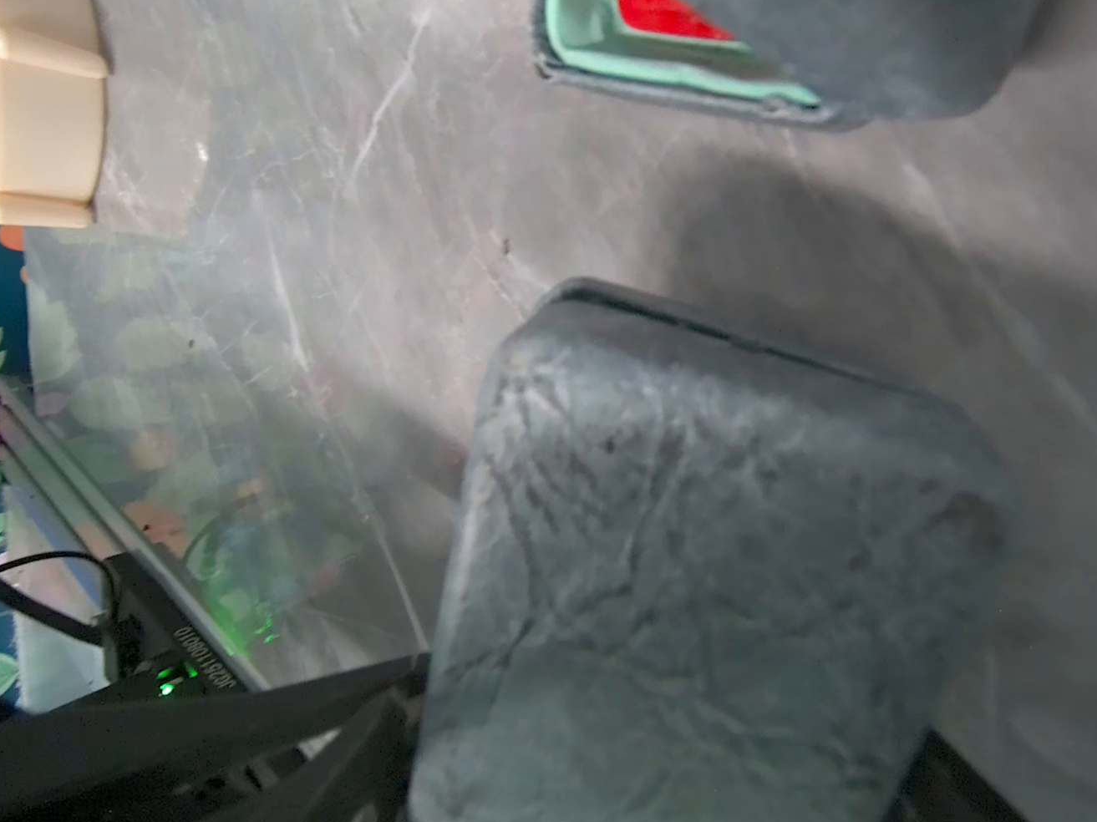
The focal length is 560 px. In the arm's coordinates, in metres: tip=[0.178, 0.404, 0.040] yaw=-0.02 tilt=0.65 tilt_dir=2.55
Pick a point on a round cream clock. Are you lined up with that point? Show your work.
Round cream clock: pixel (1, 65)
Spot straight below the gripper: (612, 729)
Offset right in the image ≈ -0.272 m
Offset up in the image ≈ 0.156 m
Image right, in the arm's axes = (cos(yaw), sin(yaw)) = (cos(-0.02), sin(-0.02)) = (1.000, -0.020)
Image up, in the arm's axes = (-sin(yaw), cos(yaw)) = (0.020, 1.000)
Move = offset right × image right + offset up × image up = -0.272 × (1.000, -0.020) + 0.156 × (0.020, 1.000) = (-0.269, 0.161) m
Goal = tip + move = (0.178, 0.404) + (-0.269, 0.161) = (-0.091, 0.565) m
Distance to move = √((-0.269)² + 0.161²) = 0.313 m
Lined up (within 0.02 m)? 0.313 ≥ 0.02, so no
